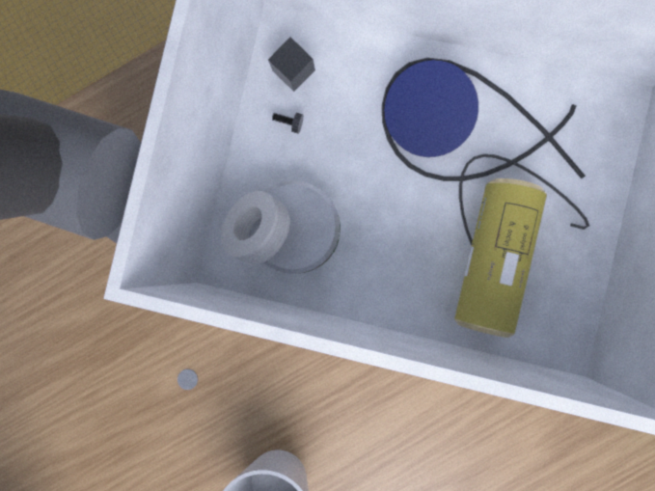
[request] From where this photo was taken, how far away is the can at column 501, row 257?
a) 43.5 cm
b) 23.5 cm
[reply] a
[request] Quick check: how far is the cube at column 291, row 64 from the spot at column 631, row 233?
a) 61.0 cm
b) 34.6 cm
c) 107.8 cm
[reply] b
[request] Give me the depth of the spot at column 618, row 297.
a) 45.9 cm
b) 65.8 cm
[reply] a
